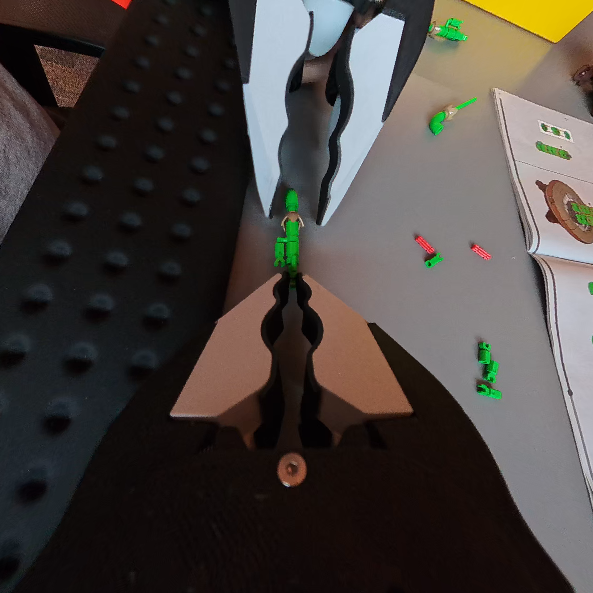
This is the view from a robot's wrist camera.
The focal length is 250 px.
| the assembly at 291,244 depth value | 0.146m |
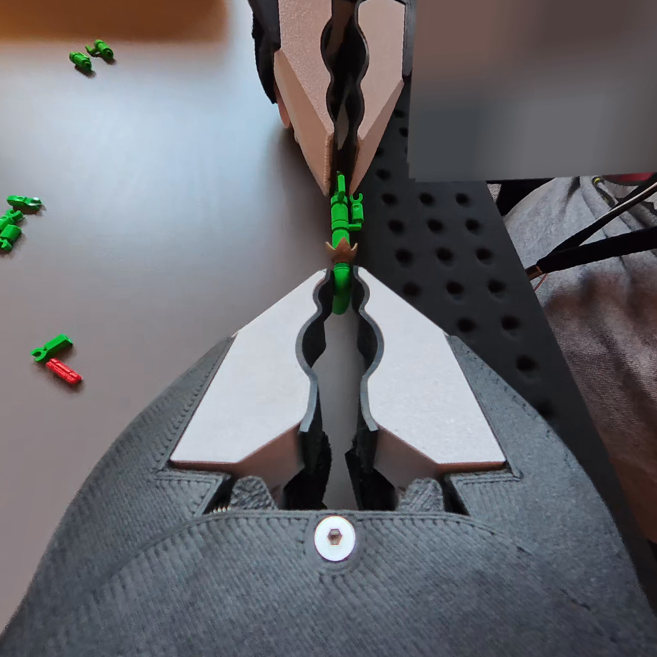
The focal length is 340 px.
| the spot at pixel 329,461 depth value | 0.153m |
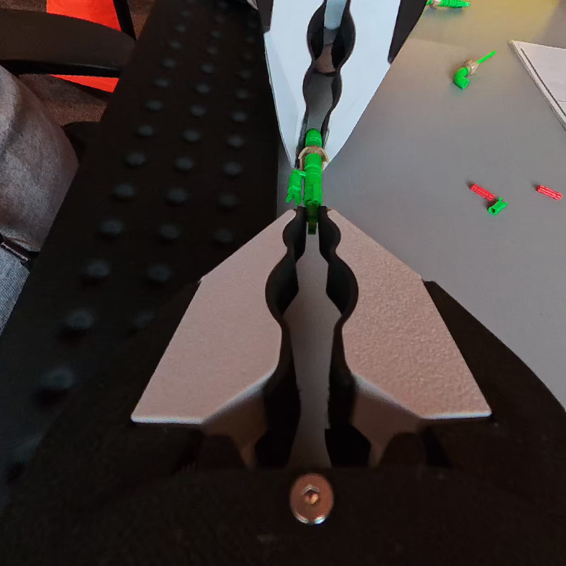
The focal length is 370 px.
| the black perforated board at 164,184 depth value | 0.181m |
